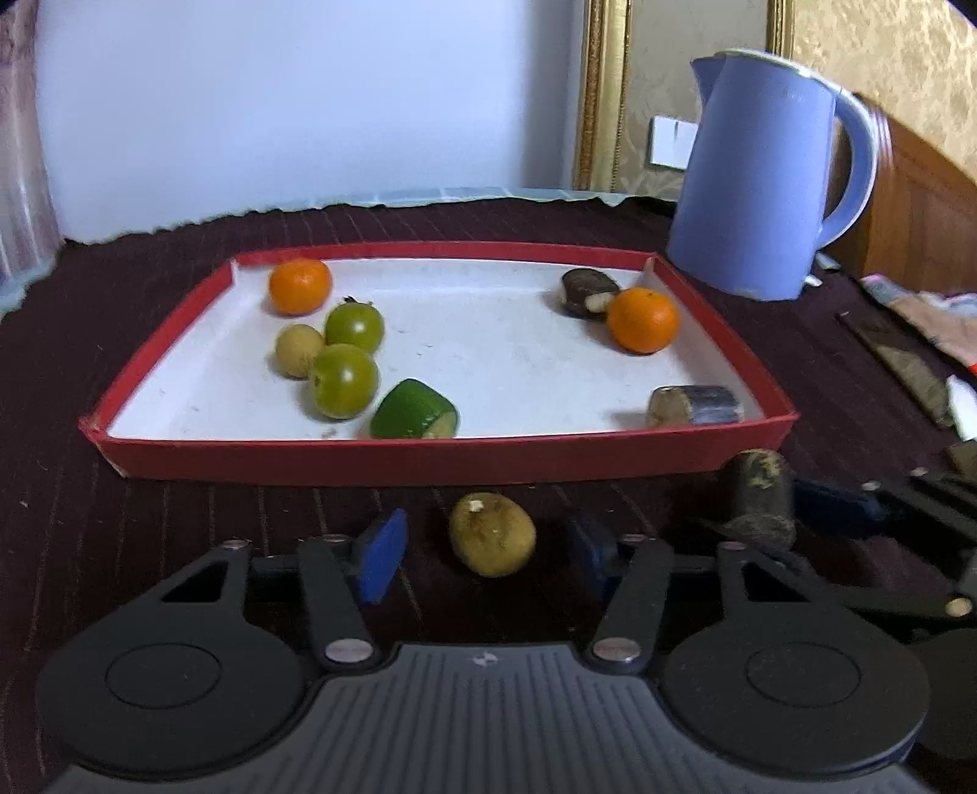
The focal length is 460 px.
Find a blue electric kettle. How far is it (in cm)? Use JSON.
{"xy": [764, 178], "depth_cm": 30.0}
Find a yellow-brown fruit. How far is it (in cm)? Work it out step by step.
Location: (492, 535)
Endpoints: (449, 535), (536, 535)
Apparent size = 536 - 449 = 87 px
True size: about 2.9 cm
Distance from the camera = focal length * true size / apparent size = 460 * 2.9 / 87 = 15.3 cm
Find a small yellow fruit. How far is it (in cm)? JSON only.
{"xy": [298, 350], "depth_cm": 22.2}
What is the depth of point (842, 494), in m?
0.13
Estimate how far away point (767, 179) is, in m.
0.30
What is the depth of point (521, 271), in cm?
31.2
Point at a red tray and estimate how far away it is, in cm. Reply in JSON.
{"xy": [428, 462], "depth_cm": 16.4}
